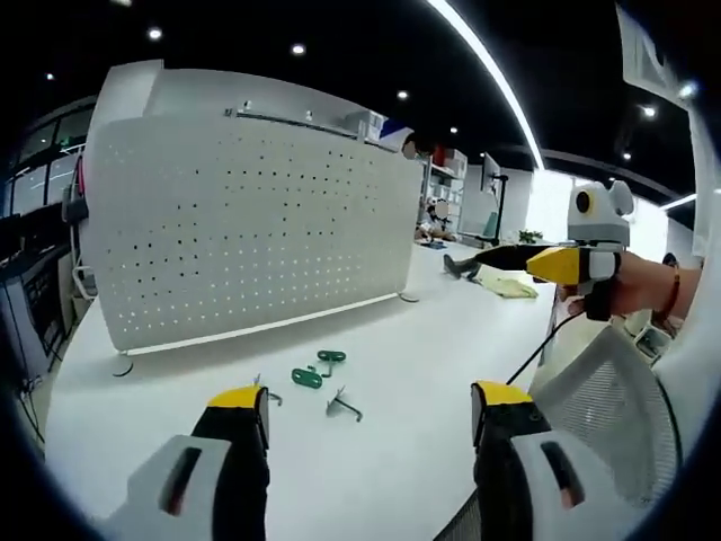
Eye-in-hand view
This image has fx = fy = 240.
Looking at the surface at (370, 404) and the white table @ (428, 338), the camera sits closer to the surface at (370, 404).
Looking at the pegboard @ (242, 242) and the surface at (475, 85), the camera sits closer to the pegboard @ (242, 242).
Looking at the surface at (505, 417) and the surface at (314, 108), the camera sits closer to the surface at (505, 417).
Looking at the surface at (368, 330) and the surface at (364, 433), the camera sits closer to the surface at (364, 433).
In this image, the depth of the surface at (192, 373) is roughly 26.1cm.
